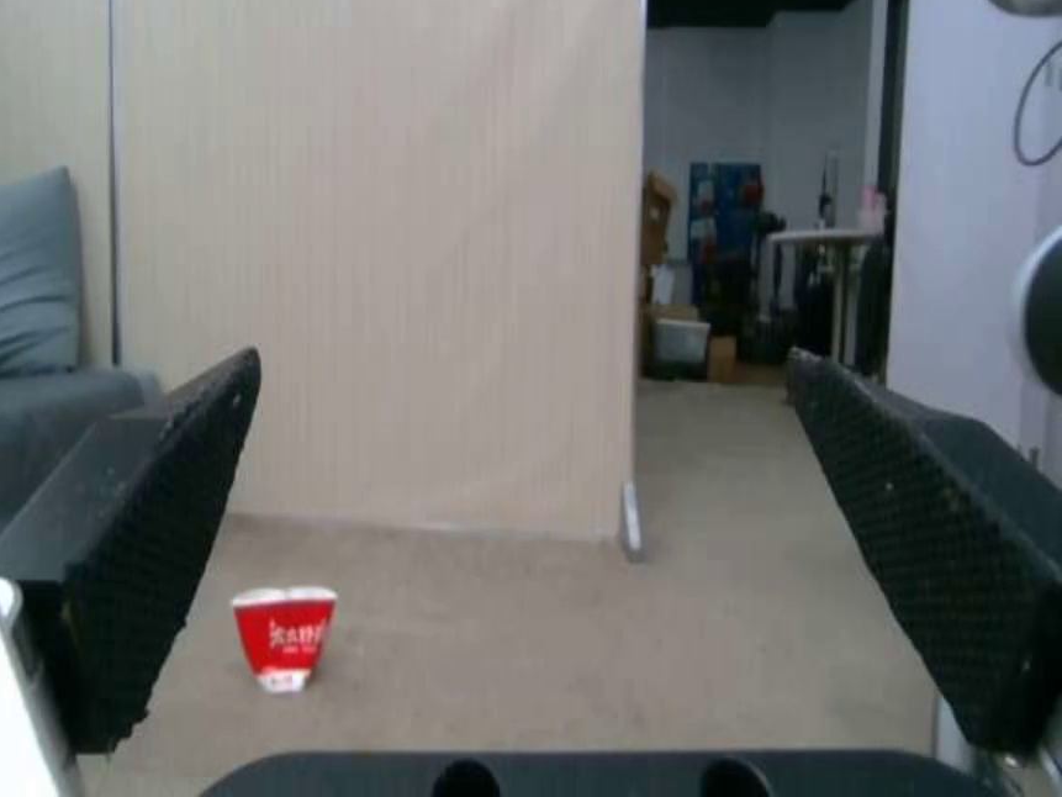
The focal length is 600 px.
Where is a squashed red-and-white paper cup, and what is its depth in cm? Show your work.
Location: (283, 626)
Endpoints: (240, 642), (325, 637)
Span in pixels = sqrt((325 - 240)^2 + (642 - 637)^2) = 85 px
Physical span: about 12.2 cm
Distance = focal length * physical span / span in pixels = 600 * 12.2 / 85 = 86.1 cm
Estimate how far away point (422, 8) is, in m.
1.435
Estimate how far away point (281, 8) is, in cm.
144.9
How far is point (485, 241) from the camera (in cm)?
148.5
